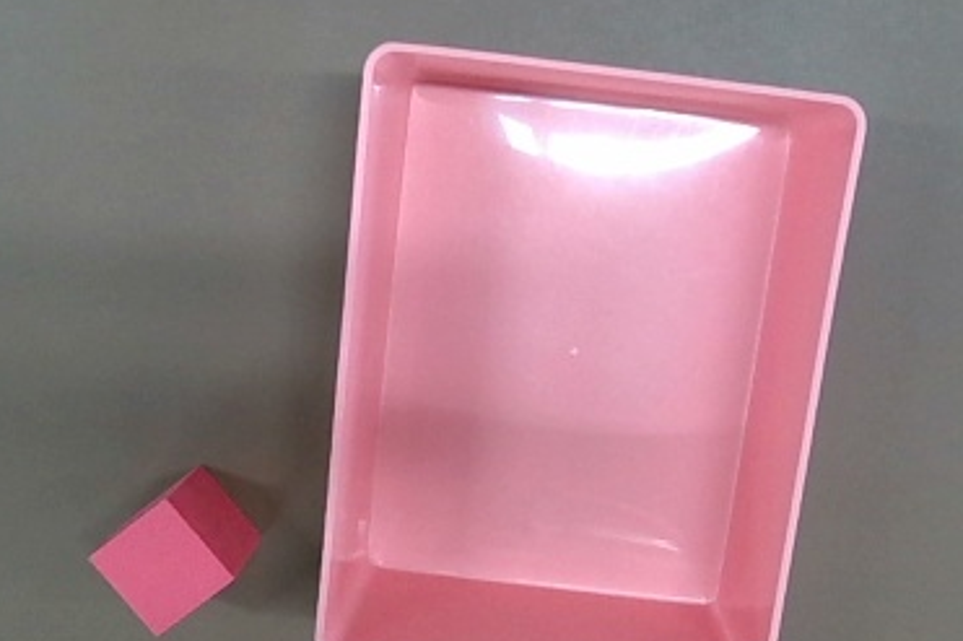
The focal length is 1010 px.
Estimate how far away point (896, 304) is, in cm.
58.8
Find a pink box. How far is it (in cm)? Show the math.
Pixel: (190, 541)
Edges: (123, 597), (237, 506)
Size in the image = √((237 − 123)² + (597 − 506)²) = 146 px
Actual size ≈ 8.0 cm
Depth = focal length × actual size ÷ size in the image = 1010 × 8.0 ÷ 146 = 55.3 cm
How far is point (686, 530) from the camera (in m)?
0.61
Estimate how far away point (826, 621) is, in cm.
62.3
